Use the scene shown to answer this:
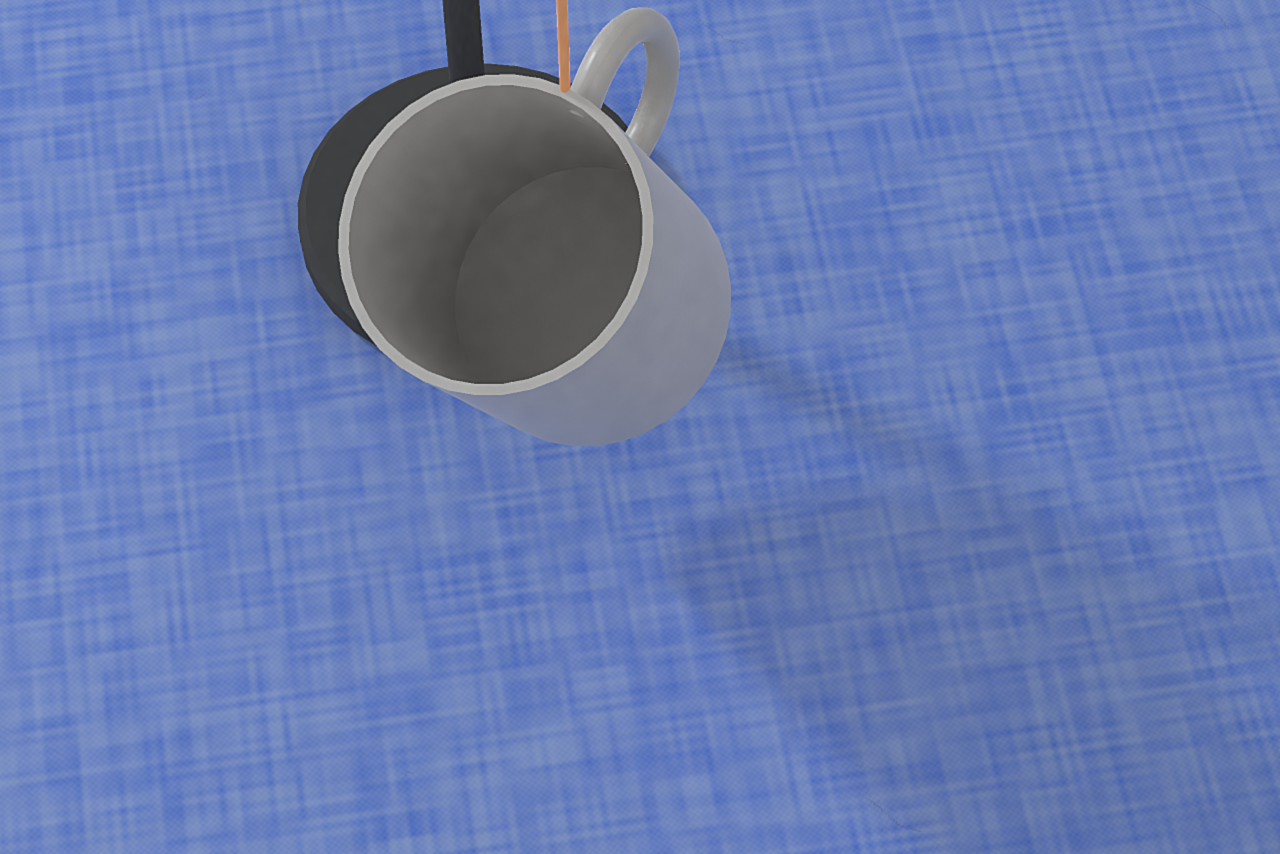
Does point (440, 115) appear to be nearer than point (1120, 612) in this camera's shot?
Yes

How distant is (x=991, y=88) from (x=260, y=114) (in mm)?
255

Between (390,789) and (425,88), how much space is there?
10.15 inches

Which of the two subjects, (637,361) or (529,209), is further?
(529,209)

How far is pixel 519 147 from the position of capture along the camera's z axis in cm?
92.2

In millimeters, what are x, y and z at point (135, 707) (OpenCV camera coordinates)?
(-156, 87, 952)

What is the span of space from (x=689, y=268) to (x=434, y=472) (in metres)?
0.150

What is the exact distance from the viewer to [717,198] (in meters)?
1.053

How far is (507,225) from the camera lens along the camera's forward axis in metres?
0.960

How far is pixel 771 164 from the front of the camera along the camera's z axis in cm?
106.0

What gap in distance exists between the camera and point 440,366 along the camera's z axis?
0.906 meters

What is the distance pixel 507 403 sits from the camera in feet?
2.816

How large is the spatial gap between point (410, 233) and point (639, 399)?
0.084m

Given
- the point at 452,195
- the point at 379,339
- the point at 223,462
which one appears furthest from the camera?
the point at 223,462

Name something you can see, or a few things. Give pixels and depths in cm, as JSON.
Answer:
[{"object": "mug", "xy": [540, 249], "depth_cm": 95.6}]

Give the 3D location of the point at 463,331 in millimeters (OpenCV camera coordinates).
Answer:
(-55, -30, 958)

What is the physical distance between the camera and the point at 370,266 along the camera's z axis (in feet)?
2.872

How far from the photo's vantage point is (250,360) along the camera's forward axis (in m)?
1.019
